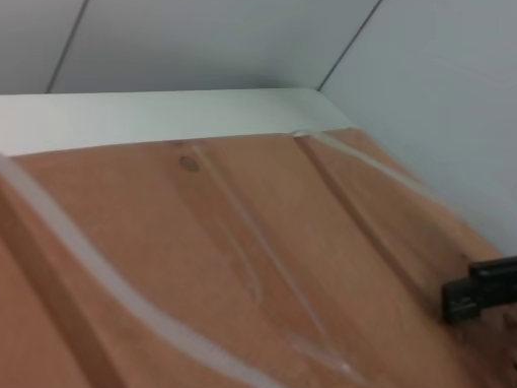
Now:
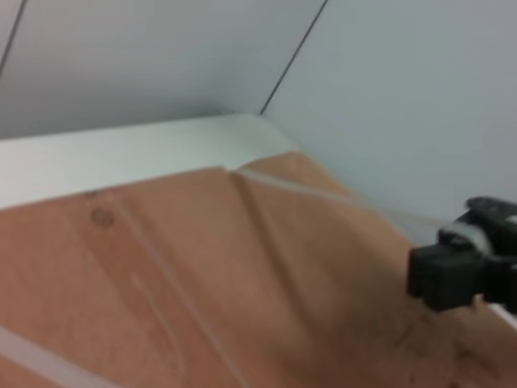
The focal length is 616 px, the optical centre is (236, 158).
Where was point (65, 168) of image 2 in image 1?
[131, 126]
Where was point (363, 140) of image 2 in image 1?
[422, 122]
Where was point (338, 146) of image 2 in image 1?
[395, 127]
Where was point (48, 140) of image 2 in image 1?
[116, 99]
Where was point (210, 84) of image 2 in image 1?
[271, 56]
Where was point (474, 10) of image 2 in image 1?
out of view
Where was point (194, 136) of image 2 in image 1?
[253, 106]
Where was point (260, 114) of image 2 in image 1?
[317, 90]
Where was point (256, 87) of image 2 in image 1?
[317, 63]
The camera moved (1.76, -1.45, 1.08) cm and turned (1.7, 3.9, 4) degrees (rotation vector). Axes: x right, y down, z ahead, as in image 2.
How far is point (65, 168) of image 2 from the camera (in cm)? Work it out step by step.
In image 1: (131, 126)
Lens distortion: small
Corrected for the turn = (131, 126) rotated by (-1.7, -3.9, -4) degrees = (86, 153)
Shift in x = 86 − 65 = 21 px
Pixels from centre = 86 − 236 = -150 px
Depth = (focal length × move right − pixels from centre × move ahead) / shift = (616 × 1.76 − (-150) × 1.08) / 21 = (1084.16 − (-162)) / 21 = 1246.16 / 21 = 59.3 cm
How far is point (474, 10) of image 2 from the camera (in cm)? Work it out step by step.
In image 1: out of view, so can't triangulate
Depth by eye ≈ 70.7 cm
